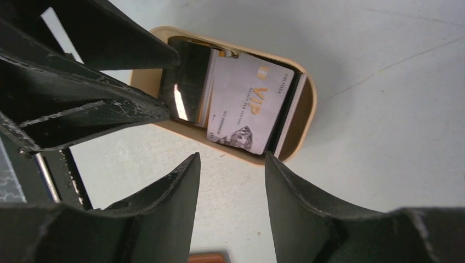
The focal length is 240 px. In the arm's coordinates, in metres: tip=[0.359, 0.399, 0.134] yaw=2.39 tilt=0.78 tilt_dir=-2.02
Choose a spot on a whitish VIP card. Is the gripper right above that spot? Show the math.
Whitish VIP card: at (249, 107)
Where the gripper would land: (257, 136)
Offset right in the image ≈ -0.008 m
Offset up in the image ≈ 0.028 m
Image right, in the arm's axes = (cos(yaw), sin(yaw)) = (cos(2.39), sin(2.39)) = (-0.731, 0.683)
Image up, in the arm's axes = (-sin(yaw), cos(yaw)) = (-0.683, -0.731)
Move = offset right × image right + offset up × image up = -0.008 × (-0.731, 0.683) + 0.028 × (-0.683, -0.731) = (-0.013, -0.026) m
New position = tip + move = (0.359, 0.399) + (-0.013, -0.026) = (0.346, 0.373) m
Distance to move = √((-0.013)² + (-0.026)²) = 0.029 m
Lined up (within 0.02 m)? 0.029 ≥ 0.02, so no
